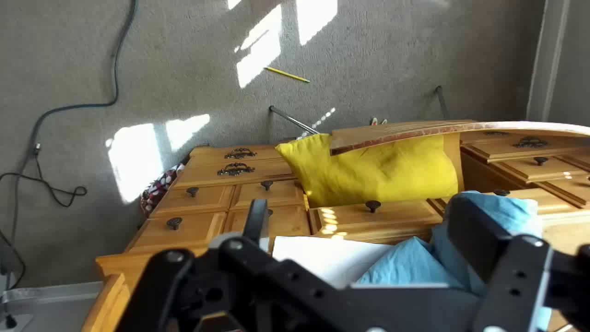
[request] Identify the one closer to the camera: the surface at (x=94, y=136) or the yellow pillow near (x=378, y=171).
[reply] Comparing the surface at (x=94, y=136) and the yellow pillow near (x=378, y=171), the smaller distance from the camera belongs to the yellow pillow near (x=378, y=171).
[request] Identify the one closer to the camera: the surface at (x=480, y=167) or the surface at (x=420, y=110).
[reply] Comparing the surface at (x=480, y=167) and the surface at (x=420, y=110), the smaller distance from the camera belongs to the surface at (x=480, y=167).
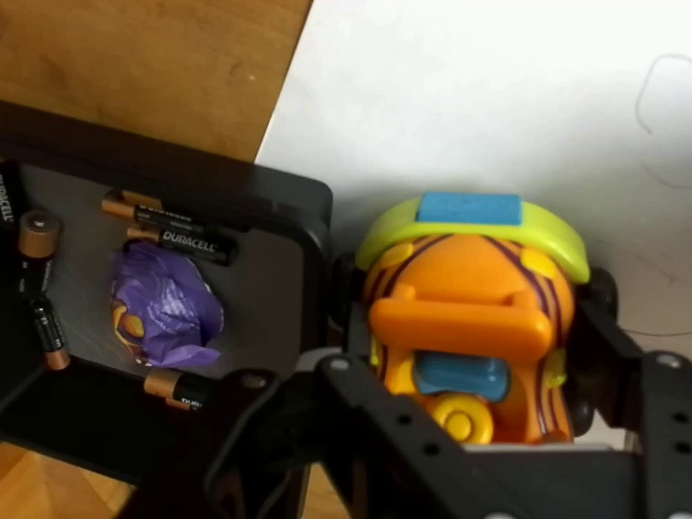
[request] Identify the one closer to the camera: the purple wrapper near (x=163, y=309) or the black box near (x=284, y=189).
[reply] Comparing the purple wrapper near (x=163, y=309) and the black box near (x=284, y=189), the smaller distance from the camera belongs to the black box.
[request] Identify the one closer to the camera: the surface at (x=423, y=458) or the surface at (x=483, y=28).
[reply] Comparing the surface at (x=423, y=458) and the surface at (x=483, y=28), the smaller distance from the camera belongs to the surface at (x=423, y=458).
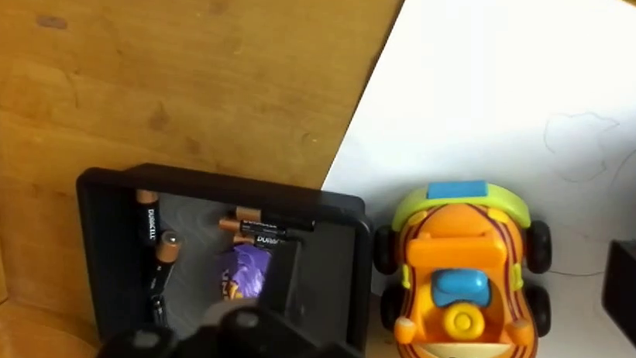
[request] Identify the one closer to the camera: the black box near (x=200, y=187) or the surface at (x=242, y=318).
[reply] Comparing the black box near (x=200, y=187) and the surface at (x=242, y=318), the smaller distance from the camera belongs to the surface at (x=242, y=318).
